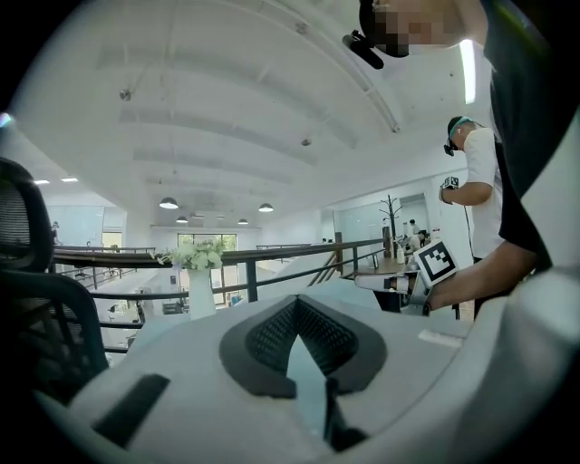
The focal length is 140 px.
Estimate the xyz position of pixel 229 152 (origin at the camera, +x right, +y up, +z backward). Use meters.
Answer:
(-2.041, 2.442, -3.753)

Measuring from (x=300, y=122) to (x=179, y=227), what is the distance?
691.4 cm

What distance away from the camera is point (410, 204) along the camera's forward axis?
4.186 meters

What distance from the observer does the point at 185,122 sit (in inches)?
89.75

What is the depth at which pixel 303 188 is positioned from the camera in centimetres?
531.2

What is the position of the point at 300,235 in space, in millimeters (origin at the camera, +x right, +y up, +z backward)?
(245, -216, -5527)

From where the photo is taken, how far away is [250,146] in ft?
11.847

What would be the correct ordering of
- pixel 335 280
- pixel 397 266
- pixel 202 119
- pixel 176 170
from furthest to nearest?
pixel 176 170, pixel 202 119, pixel 397 266, pixel 335 280

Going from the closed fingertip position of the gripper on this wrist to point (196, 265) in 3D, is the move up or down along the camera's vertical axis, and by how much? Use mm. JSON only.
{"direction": "down", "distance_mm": 54}

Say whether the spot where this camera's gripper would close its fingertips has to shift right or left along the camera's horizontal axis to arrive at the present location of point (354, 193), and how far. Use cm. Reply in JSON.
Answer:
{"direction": "right", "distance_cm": 172.5}

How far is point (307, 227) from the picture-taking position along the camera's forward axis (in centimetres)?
525.5

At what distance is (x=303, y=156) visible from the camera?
14.067ft

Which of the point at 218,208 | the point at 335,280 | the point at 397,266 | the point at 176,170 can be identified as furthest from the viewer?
the point at 218,208

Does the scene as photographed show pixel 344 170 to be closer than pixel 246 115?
No

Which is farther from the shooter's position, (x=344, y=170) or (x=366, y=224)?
(x=366, y=224)

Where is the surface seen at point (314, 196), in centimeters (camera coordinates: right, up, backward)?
(71.9, 123.7, -490.3)

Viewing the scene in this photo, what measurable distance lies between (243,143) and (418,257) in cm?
448.7

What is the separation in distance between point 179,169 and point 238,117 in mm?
2906

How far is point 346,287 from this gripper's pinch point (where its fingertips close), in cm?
89.1

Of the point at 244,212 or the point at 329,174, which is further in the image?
the point at 244,212

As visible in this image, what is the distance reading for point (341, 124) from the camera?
284.3cm

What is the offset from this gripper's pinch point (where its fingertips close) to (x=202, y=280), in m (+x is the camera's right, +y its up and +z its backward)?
(-0.306, -0.111, -0.271)

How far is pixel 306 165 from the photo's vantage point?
481.2 centimetres

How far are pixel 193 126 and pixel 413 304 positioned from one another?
4.474m

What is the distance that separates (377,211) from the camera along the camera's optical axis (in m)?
4.665

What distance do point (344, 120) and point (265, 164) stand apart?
2.990 m

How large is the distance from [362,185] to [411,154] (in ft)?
4.975
